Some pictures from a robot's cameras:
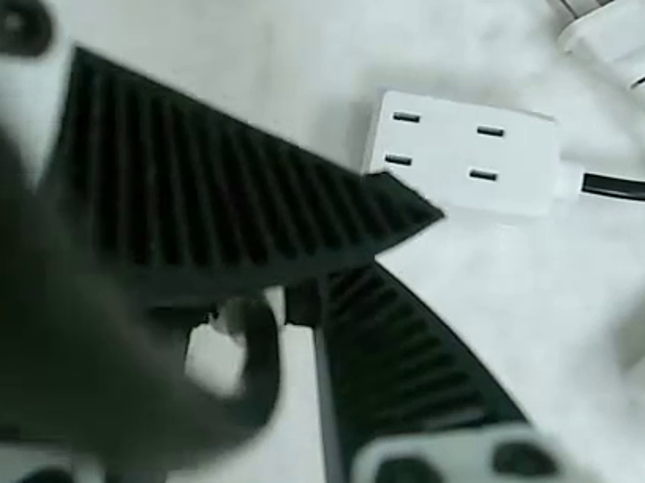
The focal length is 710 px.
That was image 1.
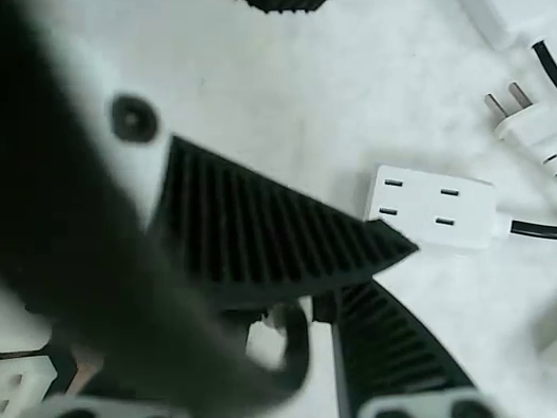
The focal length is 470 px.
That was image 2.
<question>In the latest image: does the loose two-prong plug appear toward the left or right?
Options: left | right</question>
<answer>right</answer>
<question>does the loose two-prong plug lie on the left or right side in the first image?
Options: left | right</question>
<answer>right</answer>
